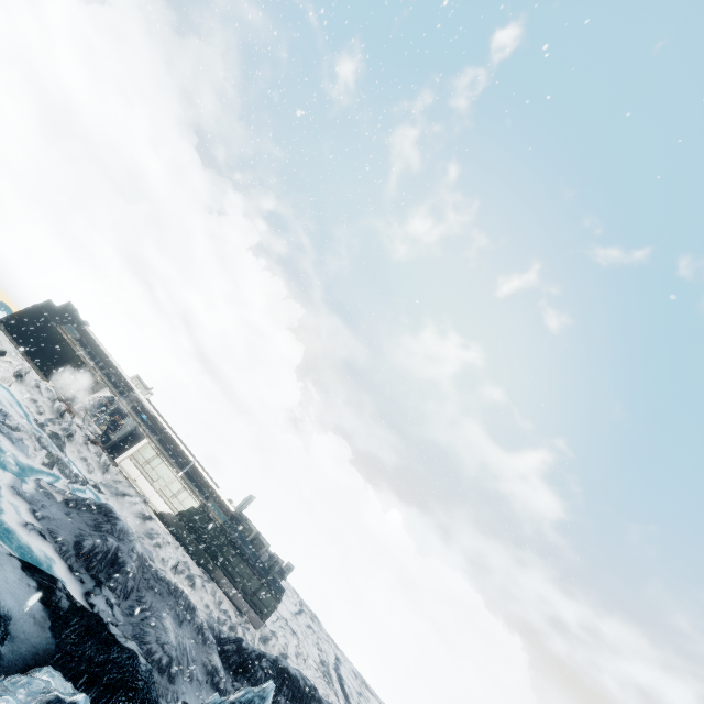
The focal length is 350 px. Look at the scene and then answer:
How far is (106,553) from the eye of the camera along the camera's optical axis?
44.3ft

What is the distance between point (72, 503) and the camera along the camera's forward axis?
14977 mm

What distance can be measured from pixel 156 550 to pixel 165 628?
11.4m

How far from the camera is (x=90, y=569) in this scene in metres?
12.8

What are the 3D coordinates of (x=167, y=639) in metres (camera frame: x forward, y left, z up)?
(12.71, 6.65, -10.39)

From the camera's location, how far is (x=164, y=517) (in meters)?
28.6

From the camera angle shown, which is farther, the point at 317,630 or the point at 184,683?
the point at 317,630

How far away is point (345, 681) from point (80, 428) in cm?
4618

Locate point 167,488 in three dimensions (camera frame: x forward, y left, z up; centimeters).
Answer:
(2922, 1529, -1137)

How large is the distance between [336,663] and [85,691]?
53799 millimetres

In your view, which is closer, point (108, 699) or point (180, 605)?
point (108, 699)

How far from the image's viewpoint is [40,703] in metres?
6.00

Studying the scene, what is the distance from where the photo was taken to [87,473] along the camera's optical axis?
23125 millimetres

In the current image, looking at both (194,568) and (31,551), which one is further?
(194,568)

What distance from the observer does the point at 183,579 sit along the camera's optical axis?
2420 cm

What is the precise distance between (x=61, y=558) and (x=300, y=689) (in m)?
15.5

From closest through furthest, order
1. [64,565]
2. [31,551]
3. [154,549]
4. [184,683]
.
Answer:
[31,551] → [64,565] → [184,683] → [154,549]

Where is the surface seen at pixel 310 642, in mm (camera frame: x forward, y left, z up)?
(43906, 5145, -36291)

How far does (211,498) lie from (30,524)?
2088 cm

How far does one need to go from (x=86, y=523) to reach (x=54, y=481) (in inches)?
199

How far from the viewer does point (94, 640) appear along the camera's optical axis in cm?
862

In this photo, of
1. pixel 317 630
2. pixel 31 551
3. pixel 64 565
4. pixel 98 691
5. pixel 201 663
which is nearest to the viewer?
pixel 98 691

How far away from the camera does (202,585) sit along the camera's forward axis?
83.4 feet
